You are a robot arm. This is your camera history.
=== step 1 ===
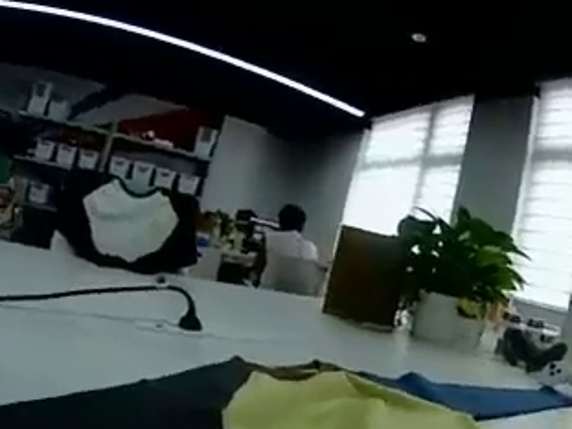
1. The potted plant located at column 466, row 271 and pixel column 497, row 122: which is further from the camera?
Pixel column 497, row 122.
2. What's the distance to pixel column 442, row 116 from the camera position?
Approximately 3.54 metres.
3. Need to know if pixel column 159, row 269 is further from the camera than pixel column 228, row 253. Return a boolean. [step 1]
False
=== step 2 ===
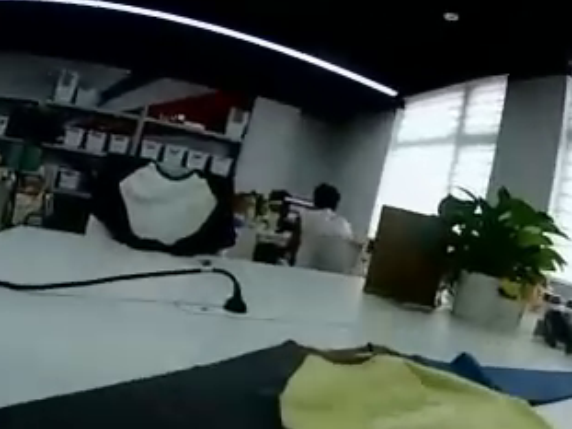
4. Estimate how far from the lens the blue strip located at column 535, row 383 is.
Approximately 0.43 metres.
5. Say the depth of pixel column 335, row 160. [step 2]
Approximately 5.86 metres.
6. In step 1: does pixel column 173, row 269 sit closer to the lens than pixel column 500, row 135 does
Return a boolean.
True
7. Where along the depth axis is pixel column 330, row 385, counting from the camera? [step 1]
Approximately 0.36 metres.
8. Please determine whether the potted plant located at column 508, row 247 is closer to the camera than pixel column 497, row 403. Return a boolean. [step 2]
False
